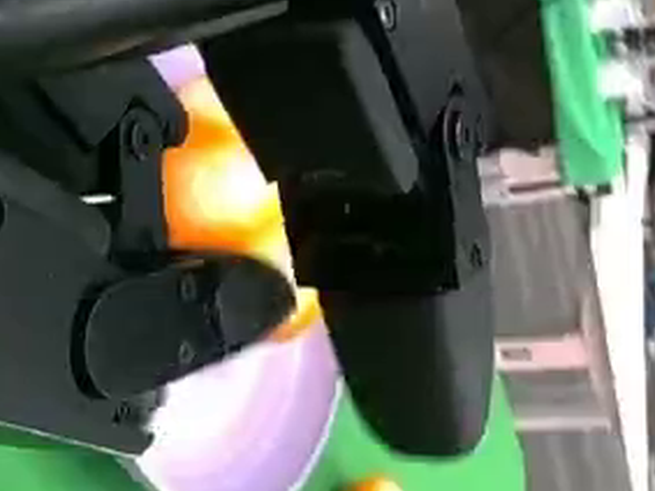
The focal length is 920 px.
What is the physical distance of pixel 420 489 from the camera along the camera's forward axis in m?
0.553

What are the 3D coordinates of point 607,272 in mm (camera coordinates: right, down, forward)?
(417, 39, 1348)

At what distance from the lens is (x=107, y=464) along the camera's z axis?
0.288m

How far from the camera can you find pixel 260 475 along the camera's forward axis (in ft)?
1.138

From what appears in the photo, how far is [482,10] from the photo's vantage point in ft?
3.371

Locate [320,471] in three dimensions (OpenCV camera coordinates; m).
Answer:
(-0.003, 0.106, 0.431)

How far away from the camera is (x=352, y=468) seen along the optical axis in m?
0.462

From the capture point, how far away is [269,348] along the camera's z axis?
1.279 ft

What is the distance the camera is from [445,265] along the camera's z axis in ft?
0.444

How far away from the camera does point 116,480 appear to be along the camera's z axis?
0.291 m

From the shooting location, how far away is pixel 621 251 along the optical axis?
148.2 centimetres

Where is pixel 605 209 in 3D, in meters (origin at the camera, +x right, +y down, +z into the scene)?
(0.410, -0.054, 1.334)
